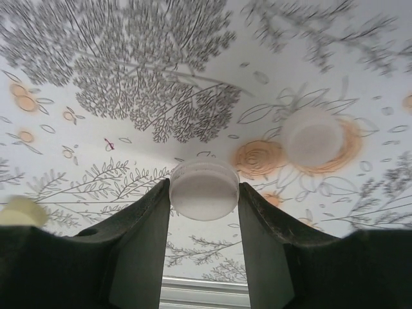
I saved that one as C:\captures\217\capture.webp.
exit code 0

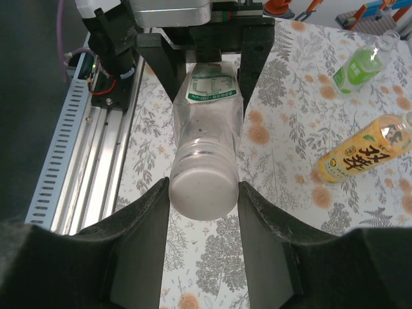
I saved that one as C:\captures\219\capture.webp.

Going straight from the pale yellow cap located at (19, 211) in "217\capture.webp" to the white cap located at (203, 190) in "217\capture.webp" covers 0.145 metres.
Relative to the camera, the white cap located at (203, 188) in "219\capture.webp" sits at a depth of 0.135 metres.
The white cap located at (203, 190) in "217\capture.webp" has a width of 0.037 metres.
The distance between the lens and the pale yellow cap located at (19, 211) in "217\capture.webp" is 0.183 metres.
